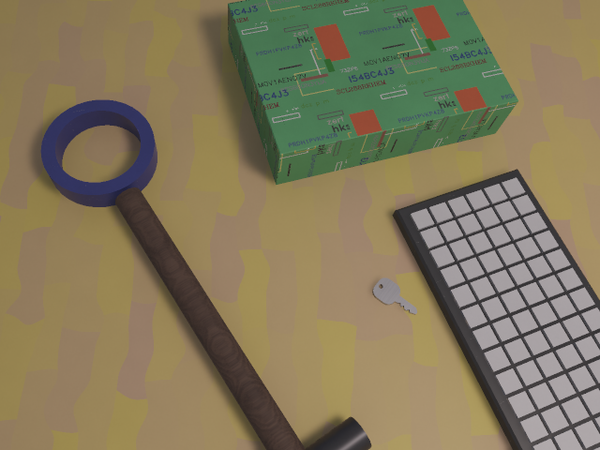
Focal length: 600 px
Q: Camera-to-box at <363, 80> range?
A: Around 54.8 cm
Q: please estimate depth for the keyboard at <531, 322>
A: Around 50.7 cm
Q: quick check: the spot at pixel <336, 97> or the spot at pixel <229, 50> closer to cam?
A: The spot at pixel <336, 97>
